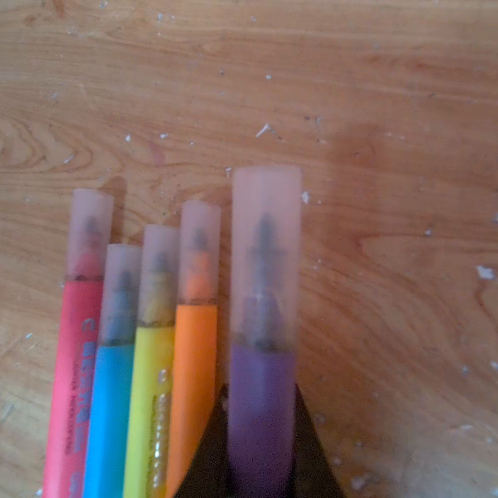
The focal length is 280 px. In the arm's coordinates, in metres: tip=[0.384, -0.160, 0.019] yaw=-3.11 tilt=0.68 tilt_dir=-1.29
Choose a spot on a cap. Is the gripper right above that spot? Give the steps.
Cap: at (92, 204)
Spot straight below the gripper: (250, 401)
Offset right in the picture ≈ -0.068 m
Offset up in the picture ≈ 0.068 m
Picture right, in the arm's axes = (cos(yaw), sin(yaw)) = (cos(-3.11), sin(-3.11)) = (-1.000, -0.032)
Picture up, in the arm's axes = (-sin(yaw), cos(yaw)) = (0.032, -1.000)
Move = offset right * picture right + offset up * picture up = -0.068 * (-1.000, -0.032) + 0.068 * (0.032, -1.000) = (0.070, -0.066) m
Goal = tip + move = (0.384, -0.160) + (0.070, -0.066) = (0.454, -0.226) m
Distance to move = sqrt(0.070^2 + (-0.066)^2) = 0.096 m
Lined up (within 0.02 m)? 0.096 >= 0.02, so no
